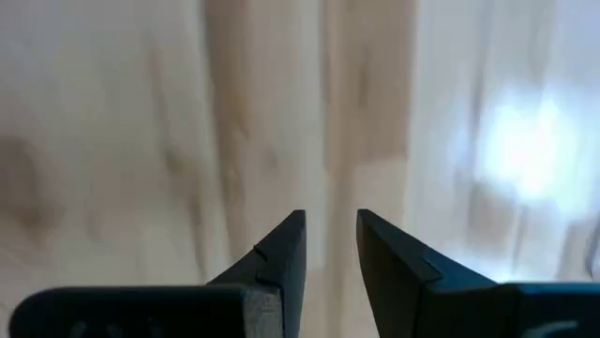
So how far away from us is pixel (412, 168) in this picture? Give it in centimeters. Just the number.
15.0
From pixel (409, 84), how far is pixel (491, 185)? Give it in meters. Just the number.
0.084
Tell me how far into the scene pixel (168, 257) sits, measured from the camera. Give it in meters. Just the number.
0.120
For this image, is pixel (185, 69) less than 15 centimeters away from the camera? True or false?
true
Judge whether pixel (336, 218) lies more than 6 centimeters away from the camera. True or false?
true
